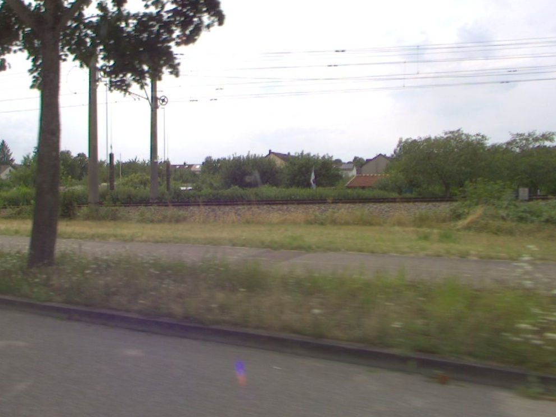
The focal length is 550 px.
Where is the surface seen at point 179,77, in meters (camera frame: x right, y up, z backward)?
(-1.99, 2.52, -10.83)

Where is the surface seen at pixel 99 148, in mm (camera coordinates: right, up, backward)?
(-8078, 2586, -24077)

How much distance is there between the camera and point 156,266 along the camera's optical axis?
8853 millimetres

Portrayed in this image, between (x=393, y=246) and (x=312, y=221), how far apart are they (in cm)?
886

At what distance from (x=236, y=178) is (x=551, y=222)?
95.0ft

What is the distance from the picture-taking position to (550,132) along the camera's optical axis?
138ft

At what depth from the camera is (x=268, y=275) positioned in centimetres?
860

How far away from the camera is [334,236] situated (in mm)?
15898

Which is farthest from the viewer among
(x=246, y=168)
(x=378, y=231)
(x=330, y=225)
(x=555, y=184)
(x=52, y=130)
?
(x=246, y=168)

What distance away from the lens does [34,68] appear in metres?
10.3

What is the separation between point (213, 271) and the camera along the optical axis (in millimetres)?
7754

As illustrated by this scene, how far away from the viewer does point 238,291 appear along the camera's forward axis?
729 cm

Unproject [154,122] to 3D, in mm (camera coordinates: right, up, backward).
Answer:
(-7367, 4931, -32129)

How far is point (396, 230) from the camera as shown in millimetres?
19897

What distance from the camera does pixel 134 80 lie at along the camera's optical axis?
1068cm

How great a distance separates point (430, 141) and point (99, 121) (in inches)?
1010

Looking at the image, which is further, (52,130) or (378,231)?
(378,231)

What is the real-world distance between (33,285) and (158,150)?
83.6ft

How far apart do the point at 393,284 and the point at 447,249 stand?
20.1 feet

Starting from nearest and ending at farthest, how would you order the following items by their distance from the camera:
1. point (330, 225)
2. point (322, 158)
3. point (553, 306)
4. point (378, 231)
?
point (553, 306)
point (378, 231)
point (330, 225)
point (322, 158)

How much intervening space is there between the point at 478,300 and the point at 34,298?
5487 mm

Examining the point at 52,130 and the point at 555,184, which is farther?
the point at 555,184

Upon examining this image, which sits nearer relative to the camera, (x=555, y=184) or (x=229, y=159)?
(x=555, y=184)
